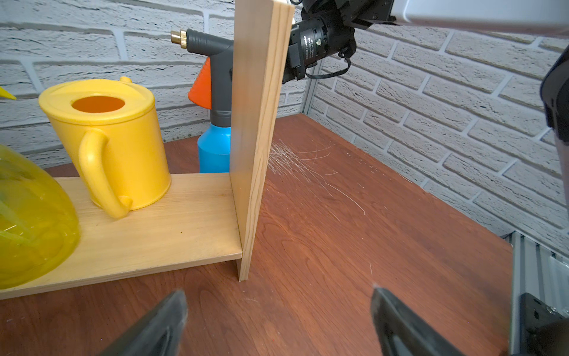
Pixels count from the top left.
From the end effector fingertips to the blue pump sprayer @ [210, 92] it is 286 millimeters.
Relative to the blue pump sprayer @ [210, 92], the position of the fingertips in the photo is lower.
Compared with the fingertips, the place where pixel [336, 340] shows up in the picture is lower.
